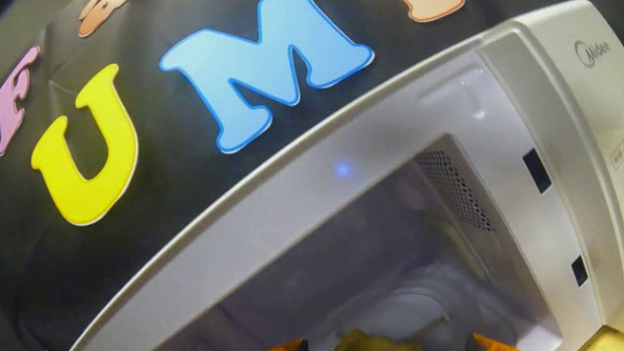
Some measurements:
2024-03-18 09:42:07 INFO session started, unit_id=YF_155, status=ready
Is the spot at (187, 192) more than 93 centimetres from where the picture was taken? No
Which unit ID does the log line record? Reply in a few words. The unit ID is YF_155.
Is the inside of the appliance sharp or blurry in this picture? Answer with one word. Blurry
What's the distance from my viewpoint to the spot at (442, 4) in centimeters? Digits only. 54.7
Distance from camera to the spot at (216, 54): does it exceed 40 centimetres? Yes
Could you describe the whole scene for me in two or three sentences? A white microwave stands open and tilted in the view, with its empty-looking interior facing the camera. Behind it is a dark surface decorated with colorful letters, including a yellow U and a blue M. Orange tips and something yellowish poke in at the bottom edge of the picture.
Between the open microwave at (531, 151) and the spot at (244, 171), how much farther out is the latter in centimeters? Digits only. 41.8
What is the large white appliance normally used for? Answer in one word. Heating
